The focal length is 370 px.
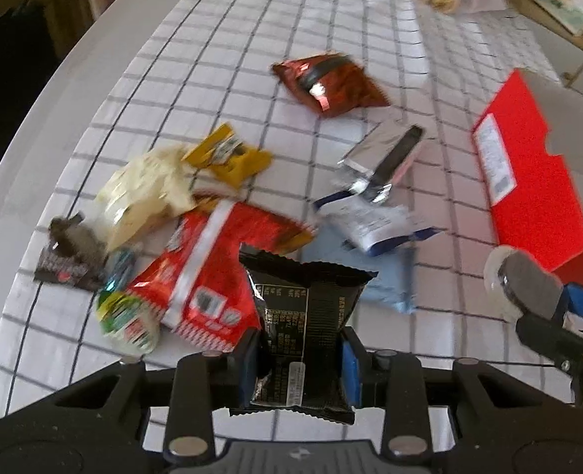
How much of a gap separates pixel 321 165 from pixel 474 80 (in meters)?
0.32

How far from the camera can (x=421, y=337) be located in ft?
0.88

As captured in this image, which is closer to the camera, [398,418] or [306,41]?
[398,418]

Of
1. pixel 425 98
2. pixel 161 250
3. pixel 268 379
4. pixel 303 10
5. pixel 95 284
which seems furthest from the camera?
pixel 303 10

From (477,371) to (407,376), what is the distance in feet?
0.06

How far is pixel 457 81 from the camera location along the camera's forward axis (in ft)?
1.44

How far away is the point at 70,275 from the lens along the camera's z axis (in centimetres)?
23.3

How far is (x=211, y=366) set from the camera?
95 millimetres

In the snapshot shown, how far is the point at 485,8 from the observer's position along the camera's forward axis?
533mm

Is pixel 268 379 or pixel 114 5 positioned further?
pixel 114 5

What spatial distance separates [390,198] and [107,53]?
35.8 cm

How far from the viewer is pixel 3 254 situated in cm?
23.9

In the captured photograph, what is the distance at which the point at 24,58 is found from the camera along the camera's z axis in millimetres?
510

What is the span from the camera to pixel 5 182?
268mm

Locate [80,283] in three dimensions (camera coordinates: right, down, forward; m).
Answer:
(-0.153, 0.032, 0.238)

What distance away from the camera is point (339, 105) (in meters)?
0.33

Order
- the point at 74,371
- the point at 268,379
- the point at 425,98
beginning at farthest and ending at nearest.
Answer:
the point at 425,98, the point at 74,371, the point at 268,379

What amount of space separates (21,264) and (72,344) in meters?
0.08

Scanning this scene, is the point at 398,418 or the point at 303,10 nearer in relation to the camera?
the point at 398,418

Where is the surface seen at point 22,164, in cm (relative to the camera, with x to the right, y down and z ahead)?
(-25.3, -7.0, 28.0)

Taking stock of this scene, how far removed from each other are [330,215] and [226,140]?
4.10 inches

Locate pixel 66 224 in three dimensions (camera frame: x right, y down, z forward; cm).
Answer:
(-15.3, -1.0, 22.2)

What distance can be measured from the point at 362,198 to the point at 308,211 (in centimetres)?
4.5
